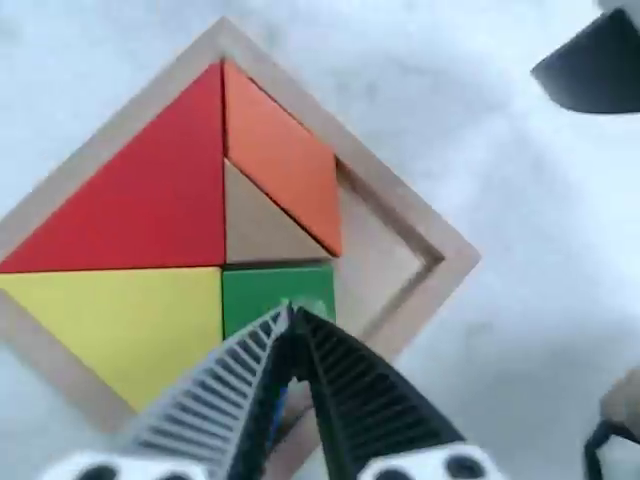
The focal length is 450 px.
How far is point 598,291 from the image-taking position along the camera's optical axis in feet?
0.528

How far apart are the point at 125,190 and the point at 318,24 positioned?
8.9 cm

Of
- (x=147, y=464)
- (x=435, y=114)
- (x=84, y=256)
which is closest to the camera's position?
(x=147, y=464)

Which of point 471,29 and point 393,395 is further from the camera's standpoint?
point 471,29

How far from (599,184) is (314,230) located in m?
0.107

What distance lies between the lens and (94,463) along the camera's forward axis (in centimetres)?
7.3

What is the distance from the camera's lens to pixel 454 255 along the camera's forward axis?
0.151 m

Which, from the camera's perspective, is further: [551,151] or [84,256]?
[551,151]

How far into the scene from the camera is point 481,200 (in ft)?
0.528

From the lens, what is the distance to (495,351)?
15.5 centimetres

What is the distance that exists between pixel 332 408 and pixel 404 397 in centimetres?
1.5

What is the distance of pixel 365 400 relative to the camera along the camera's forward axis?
9.3 cm

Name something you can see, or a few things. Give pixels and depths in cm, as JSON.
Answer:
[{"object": "big yellow triangle", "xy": [131, 320], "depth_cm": 13.8}, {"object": "big red triangle", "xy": [151, 196], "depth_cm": 14.1}, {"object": "green square", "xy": [271, 289], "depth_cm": 14.2}, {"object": "orange parallelogram", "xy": [285, 159], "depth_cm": 14.6}, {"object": "small tan triangle", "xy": [254, 224], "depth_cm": 14.4}, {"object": "bare triangular pocket", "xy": [374, 255], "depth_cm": 15.4}]

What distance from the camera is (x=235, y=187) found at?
0.144 meters

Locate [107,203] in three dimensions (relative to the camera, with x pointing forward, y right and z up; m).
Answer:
(0.140, -0.066, 0.012)

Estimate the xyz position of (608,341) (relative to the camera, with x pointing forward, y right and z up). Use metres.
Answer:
(0.159, 0.101, -0.035)

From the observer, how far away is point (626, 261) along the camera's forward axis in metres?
0.163

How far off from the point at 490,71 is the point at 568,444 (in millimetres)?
133
